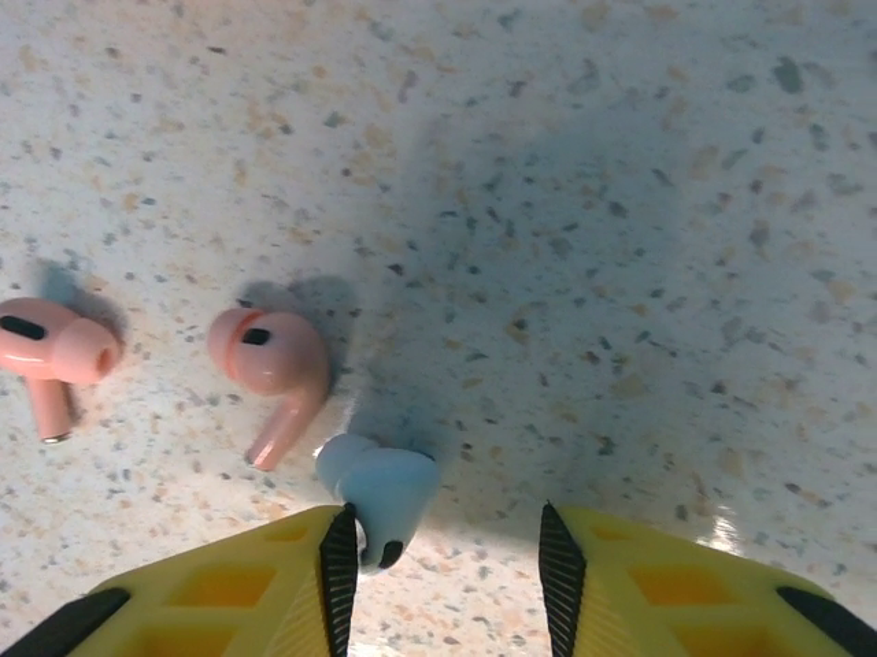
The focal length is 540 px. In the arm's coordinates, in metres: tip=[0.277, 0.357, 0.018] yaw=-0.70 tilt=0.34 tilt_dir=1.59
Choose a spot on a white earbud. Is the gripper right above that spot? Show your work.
White earbud: pixel (380, 493)
Going straight down, the gripper lands at: (457, 511)
Gap right in the picture ≈ -0.011 m
Gap up in the picture ≈ 0.008 m
Picture right, in the arm's axes = (cos(yaw), sin(yaw)) = (cos(-0.70), sin(-0.70)) = (0.765, -0.644)
Picture up, in the arm's axes = (-sin(yaw), cos(yaw)) = (0.644, 0.765)
Move = gap right * picture right + gap up * picture up = -0.011 * (0.765, -0.644) + 0.008 * (0.644, 0.765) = (-0.003, 0.013) m
Goal = tip + move = (0.277, 0.357) + (-0.003, 0.013) = (0.274, 0.370) m
Length of the move = sqrt((-0.003)^2 + 0.013^2) = 0.013 m
Lined up (within 0.02 m)? 0.013 < 0.02, so yes
